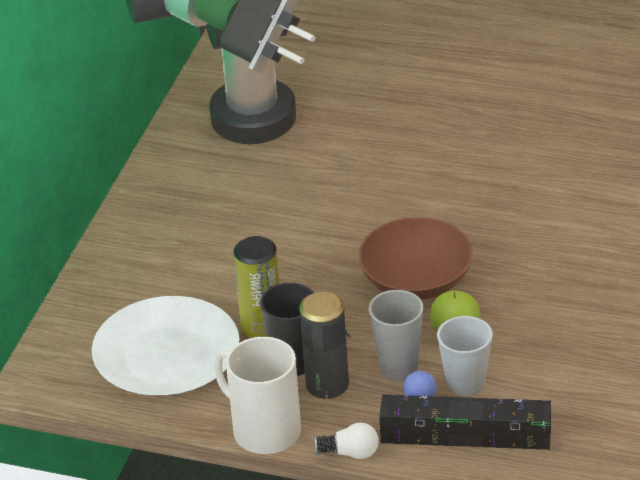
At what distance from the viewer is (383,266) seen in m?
3.218

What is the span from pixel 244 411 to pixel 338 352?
0.142m

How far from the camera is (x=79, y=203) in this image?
3.612 metres

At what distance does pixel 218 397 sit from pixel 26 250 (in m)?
0.510

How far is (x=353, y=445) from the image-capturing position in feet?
9.637

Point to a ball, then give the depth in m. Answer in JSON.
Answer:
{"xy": [420, 384], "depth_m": 3.005}

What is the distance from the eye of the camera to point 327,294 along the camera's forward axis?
299.1 cm

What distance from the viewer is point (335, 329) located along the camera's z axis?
9.760ft

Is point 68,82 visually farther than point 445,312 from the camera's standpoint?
Yes

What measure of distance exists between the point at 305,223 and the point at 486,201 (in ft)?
0.797

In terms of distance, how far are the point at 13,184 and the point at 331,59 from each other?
51.9cm

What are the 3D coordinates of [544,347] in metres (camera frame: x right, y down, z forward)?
(0.278, 0.133, 3.096)

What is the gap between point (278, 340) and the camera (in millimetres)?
2962

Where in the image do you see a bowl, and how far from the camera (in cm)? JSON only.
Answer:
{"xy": [416, 256], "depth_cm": 323.5}

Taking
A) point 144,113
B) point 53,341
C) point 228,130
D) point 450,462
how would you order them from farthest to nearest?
1. point 144,113
2. point 228,130
3. point 53,341
4. point 450,462

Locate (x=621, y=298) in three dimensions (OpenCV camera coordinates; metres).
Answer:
(0.381, 0.074, 3.159)

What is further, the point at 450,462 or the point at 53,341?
the point at 53,341

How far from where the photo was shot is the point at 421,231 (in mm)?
3238

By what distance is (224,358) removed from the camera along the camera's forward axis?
10.135 feet
